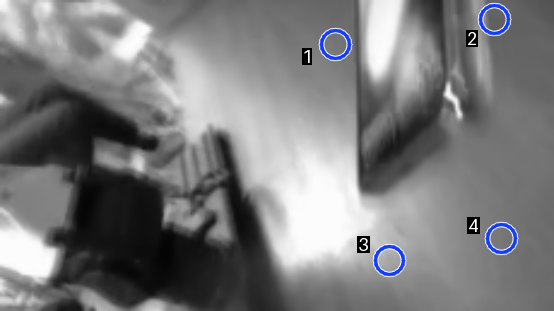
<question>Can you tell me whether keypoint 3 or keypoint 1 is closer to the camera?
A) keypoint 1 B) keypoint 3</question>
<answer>B) keypoint 3</answer>
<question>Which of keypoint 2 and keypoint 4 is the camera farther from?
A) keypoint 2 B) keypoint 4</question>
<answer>A) keypoint 2</answer>
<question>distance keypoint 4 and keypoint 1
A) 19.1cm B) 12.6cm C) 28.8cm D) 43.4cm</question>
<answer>C) 28.8cm</answer>
